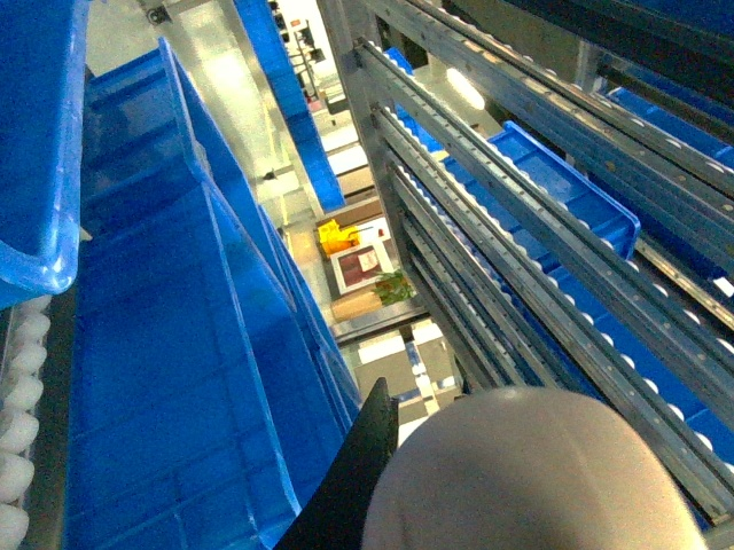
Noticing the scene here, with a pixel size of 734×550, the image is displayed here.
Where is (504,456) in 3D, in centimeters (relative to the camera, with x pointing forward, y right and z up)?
(7.3, 2.0, -2.7)

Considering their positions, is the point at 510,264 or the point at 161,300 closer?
the point at 161,300

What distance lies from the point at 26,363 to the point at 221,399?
0.164 meters

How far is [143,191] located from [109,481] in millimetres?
363

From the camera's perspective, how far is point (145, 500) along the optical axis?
0.322 m

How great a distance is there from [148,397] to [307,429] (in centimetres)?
32.3

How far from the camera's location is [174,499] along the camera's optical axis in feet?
1.045

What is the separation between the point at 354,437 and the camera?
0.101 metres

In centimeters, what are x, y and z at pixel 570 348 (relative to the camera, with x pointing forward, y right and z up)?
(61.0, 25.4, -8.2)

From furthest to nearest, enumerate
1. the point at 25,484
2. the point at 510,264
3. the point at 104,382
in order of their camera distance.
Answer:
the point at 510,264, the point at 104,382, the point at 25,484

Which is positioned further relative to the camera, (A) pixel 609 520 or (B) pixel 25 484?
(B) pixel 25 484

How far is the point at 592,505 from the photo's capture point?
6.5 cm

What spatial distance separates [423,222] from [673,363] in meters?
0.718

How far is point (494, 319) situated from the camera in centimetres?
90.2

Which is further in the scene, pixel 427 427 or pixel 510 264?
pixel 510 264

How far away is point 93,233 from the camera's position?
1.810 feet

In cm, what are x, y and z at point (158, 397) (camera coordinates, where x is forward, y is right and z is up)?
(37.5, -17.9, -9.0)

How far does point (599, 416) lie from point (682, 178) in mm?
311

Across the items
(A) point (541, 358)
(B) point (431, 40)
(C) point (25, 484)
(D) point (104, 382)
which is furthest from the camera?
(A) point (541, 358)

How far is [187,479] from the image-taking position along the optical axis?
325 mm

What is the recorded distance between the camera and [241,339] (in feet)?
1.296

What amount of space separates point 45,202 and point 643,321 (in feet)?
1.471

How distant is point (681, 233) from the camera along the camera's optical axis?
0.333 metres
